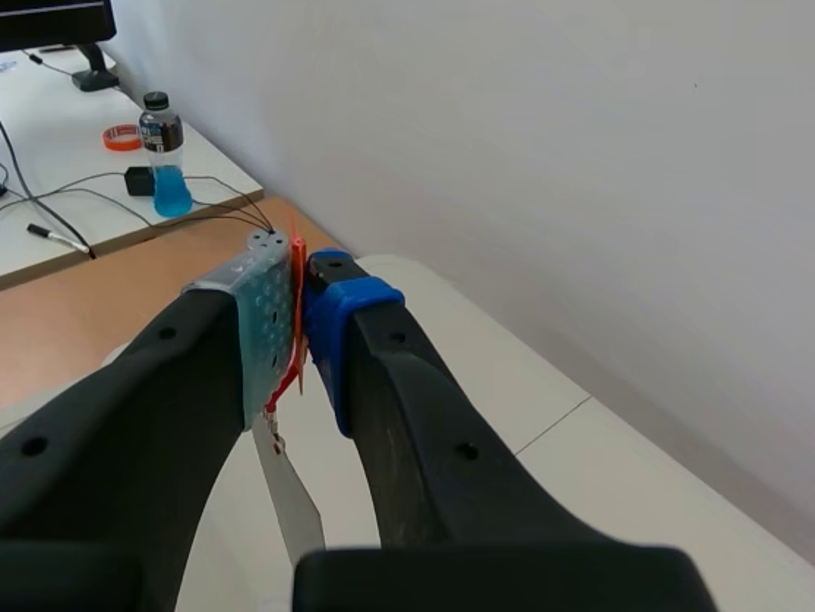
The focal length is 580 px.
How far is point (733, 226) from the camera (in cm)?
49.5
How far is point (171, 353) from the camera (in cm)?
8.4
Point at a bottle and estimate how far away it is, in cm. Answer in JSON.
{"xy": [160, 125], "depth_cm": 93.9}
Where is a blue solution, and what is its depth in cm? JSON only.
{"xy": [173, 195], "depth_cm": 104.3}
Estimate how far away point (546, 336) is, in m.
0.715
